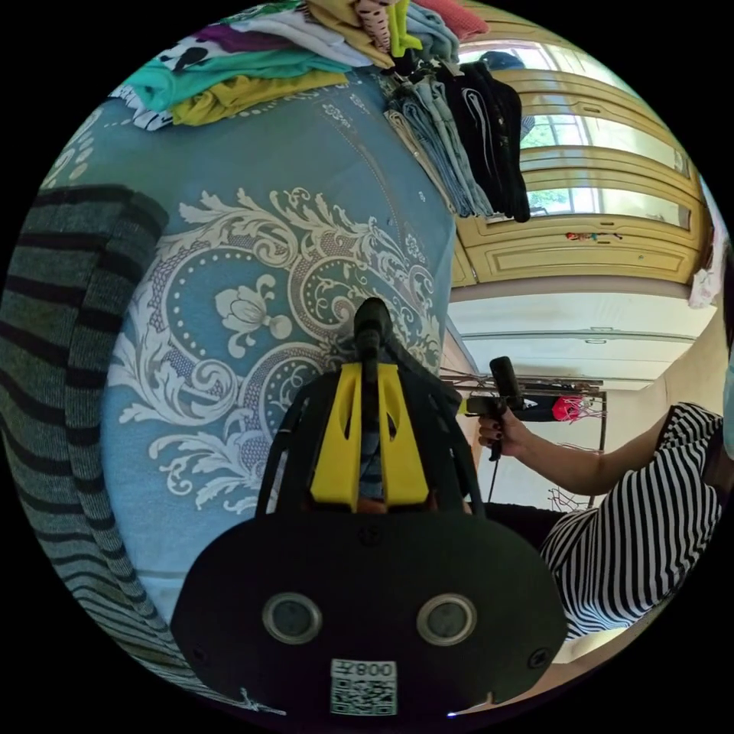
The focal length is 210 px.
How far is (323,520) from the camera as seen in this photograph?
50 millimetres

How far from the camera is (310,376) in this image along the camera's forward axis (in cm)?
24.1

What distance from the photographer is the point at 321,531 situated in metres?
0.05

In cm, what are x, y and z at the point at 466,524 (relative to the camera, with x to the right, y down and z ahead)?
(2.7, 4.2, 4.8)

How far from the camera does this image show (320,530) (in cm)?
4.7

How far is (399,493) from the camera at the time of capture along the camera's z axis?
6.3cm

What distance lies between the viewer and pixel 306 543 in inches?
1.74

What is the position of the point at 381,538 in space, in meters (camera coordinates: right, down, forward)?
(0.003, 0.043, 0.046)

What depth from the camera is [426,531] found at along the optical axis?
0.05 meters

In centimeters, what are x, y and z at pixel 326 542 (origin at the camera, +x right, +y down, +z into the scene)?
(-1.2, 4.4, 4.5)

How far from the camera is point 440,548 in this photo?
0.141 feet

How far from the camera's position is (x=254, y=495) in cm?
18.8
